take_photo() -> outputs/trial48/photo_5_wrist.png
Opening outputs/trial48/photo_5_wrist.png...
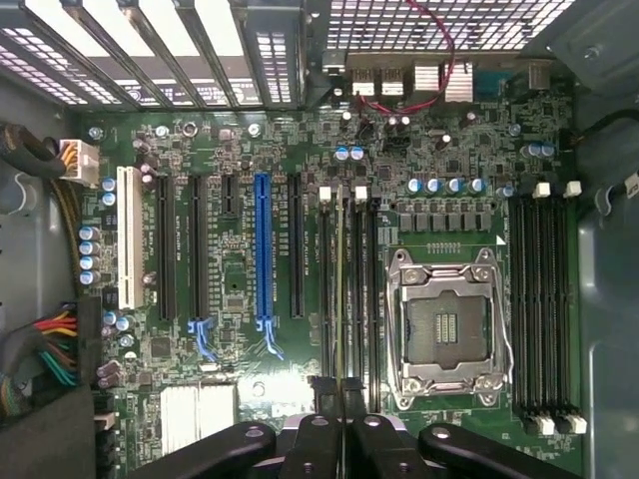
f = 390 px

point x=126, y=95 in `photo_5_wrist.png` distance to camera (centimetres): 22.6
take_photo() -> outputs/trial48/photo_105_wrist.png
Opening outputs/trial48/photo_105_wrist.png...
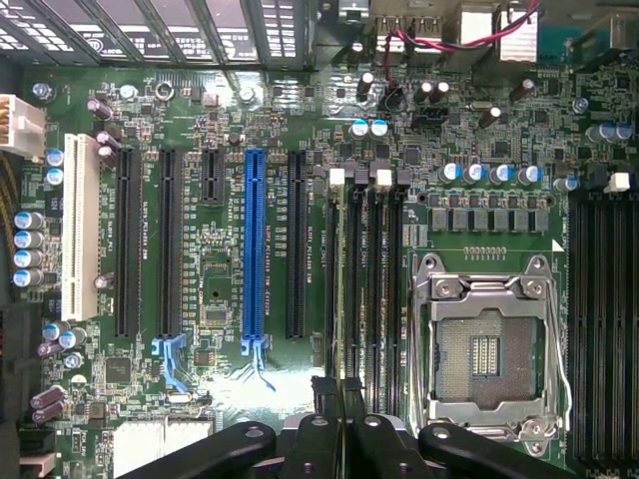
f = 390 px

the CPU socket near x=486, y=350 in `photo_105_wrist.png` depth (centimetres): 19.6
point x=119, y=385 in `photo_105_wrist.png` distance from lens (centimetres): 19.2
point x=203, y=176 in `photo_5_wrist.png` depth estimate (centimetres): 25.0
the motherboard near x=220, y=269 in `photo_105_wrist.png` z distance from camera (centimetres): 19.4
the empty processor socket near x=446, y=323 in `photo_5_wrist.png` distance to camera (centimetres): 25.2
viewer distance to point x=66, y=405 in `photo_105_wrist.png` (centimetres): 19.0
